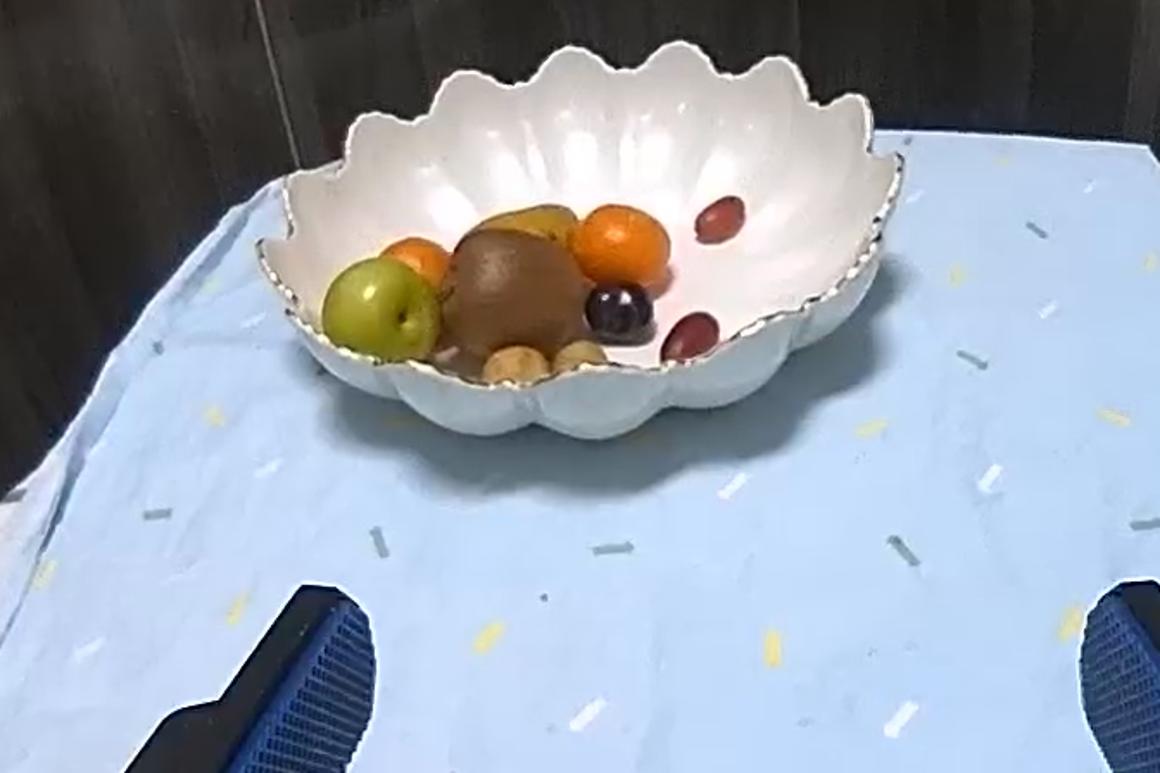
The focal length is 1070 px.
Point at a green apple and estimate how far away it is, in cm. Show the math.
Location: (378, 311)
Edge pixels: (328, 290), (438, 327)
Size in pixels = √((438 − 328)² + (327 − 290)²) = 116 px
Physical size ≈ 4.6 cm
Distance from the camera = focal length × physical size ÷ size in pixels = 1070 × 4.6 ÷ 116 = 42.4 cm
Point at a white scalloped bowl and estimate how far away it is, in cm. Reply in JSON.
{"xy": [667, 133], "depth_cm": 56.2}
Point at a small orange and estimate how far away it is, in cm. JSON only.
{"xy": [618, 242], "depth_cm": 46.7}
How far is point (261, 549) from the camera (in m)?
0.37
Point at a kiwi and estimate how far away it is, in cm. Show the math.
Location: (513, 289)
Edge pixels: (444, 289), (584, 299)
Size in pixels = √((584 − 444)² + (299 − 289)²) = 140 px
Physical size ≈ 5.7 cm
Distance from the camera = focal length × physical size ÷ size in pixels = 1070 × 5.7 ÷ 140 = 43.6 cm
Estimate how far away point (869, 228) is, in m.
0.44
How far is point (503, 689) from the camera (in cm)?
32.1
